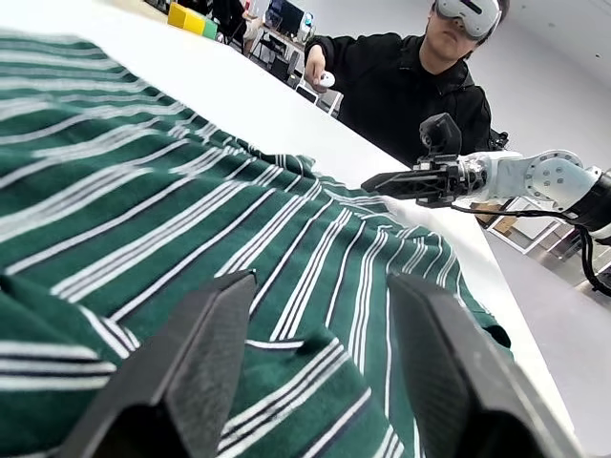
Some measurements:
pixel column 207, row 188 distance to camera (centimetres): 18.9
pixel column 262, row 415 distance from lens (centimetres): 10.3
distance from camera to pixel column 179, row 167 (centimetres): 20.4
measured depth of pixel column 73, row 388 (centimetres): 8.3
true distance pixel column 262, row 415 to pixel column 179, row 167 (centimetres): 17.2
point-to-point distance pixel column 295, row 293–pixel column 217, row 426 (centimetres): 9.7
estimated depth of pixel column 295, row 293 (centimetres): 16.4
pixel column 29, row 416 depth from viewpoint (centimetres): 7.4
